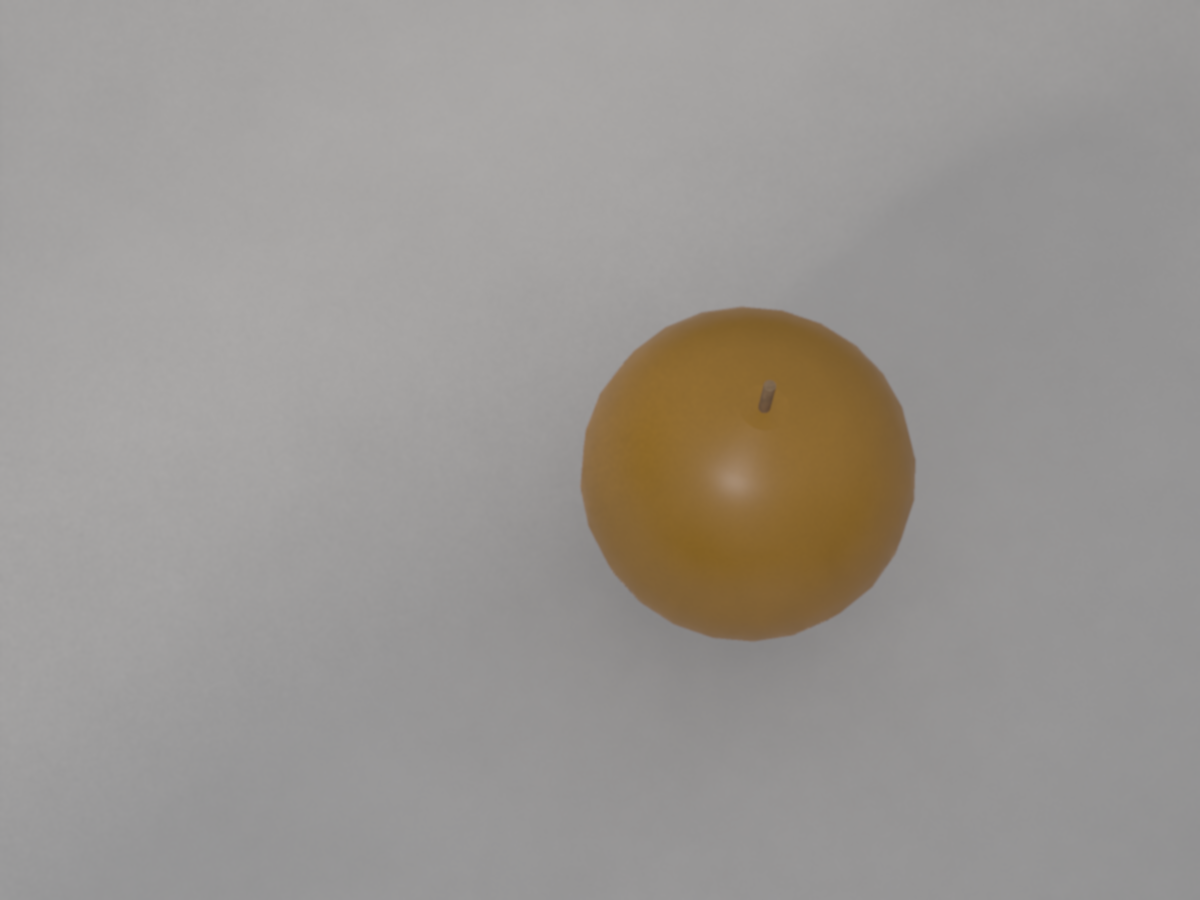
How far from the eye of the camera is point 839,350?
61.7 centimetres

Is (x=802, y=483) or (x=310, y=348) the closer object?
(x=802, y=483)

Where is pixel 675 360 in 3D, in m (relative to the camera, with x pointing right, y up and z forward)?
(0.016, 0.018, 0.611)

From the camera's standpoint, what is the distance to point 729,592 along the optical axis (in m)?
0.61

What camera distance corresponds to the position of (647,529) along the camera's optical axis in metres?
0.61

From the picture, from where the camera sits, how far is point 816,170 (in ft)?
2.30

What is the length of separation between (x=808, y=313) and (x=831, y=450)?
89 millimetres

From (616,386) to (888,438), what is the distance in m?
0.06

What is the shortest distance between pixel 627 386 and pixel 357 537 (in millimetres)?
78

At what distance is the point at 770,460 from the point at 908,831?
93 mm

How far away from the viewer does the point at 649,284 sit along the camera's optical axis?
68.6 centimetres

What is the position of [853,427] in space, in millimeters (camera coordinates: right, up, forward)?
(52, 5, 606)

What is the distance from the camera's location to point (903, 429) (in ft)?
2.04

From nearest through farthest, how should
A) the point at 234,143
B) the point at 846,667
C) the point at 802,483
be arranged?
the point at 802,483 < the point at 846,667 < the point at 234,143

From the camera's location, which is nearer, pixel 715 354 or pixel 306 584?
pixel 715 354

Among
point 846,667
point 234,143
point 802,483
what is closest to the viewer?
point 802,483

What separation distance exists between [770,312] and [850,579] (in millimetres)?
59

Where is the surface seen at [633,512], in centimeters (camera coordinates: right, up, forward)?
(0.7, -1.3, 60.7)

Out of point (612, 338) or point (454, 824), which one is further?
point (612, 338)

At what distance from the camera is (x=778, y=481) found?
0.60 m

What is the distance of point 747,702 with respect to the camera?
0.65m

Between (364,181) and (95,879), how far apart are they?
17.6cm

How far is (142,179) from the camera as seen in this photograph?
69.0 cm
